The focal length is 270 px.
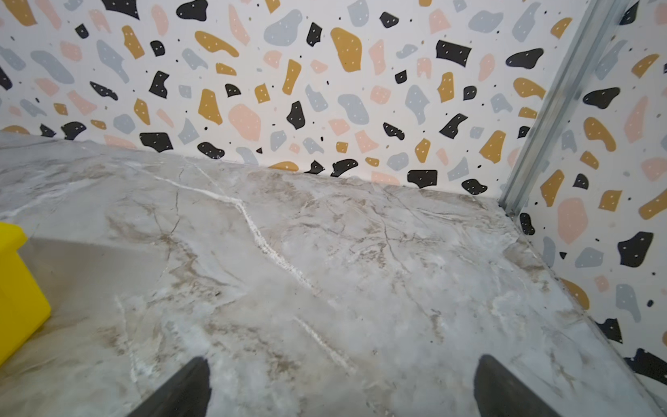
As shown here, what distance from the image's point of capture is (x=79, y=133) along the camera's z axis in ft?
1.712

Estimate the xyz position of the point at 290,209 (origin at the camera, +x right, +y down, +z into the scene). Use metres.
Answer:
(-0.060, 0.002, 0.384)

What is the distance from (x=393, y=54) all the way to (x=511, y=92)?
199mm

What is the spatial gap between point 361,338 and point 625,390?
0.224 m

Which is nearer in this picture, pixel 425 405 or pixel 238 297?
pixel 425 405

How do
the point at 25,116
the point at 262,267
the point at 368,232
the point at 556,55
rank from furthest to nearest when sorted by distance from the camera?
the point at 25,116 > the point at 556,55 > the point at 368,232 > the point at 262,267

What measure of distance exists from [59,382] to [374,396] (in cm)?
21.6

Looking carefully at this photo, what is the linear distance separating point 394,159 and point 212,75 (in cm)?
33.5

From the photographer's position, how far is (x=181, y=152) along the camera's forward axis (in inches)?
20.72

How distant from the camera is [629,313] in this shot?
297mm

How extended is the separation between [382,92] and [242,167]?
26.3 cm

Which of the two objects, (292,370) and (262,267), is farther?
(262,267)

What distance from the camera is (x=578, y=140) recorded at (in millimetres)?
394

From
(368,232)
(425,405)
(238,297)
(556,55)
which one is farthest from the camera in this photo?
(556,55)

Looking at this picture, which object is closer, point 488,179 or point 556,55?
point 556,55

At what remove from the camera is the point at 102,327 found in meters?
0.222

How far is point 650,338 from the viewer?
27.3cm

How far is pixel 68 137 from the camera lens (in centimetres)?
52.9

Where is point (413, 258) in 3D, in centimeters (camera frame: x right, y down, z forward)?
(9.7, 5.7, 32.7)

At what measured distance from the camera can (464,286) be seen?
0.296 m

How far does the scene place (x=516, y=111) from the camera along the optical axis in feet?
1.458

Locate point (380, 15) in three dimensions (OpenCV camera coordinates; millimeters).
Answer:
(68, -262, 399)

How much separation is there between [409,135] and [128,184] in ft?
1.447
